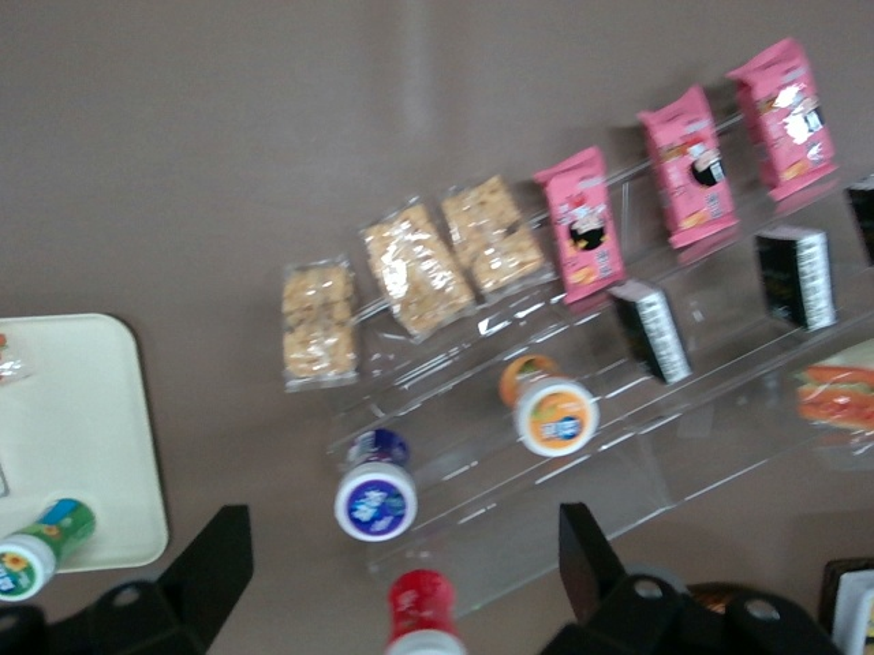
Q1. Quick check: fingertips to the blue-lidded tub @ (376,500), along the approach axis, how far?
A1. Around 204 millimeters.

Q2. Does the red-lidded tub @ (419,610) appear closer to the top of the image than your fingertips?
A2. Nope.

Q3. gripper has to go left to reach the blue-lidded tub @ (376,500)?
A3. Yep.

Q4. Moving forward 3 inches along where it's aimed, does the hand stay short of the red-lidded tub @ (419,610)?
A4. Yep.

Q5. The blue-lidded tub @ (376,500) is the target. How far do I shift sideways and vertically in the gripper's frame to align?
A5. Left: 38 millimeters / down: 95 millimeters.

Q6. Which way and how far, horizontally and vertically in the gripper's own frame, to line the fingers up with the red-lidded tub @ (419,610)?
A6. Left: 7 millimeters / down: 170 millimeters.

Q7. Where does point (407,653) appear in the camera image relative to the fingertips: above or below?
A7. Below.

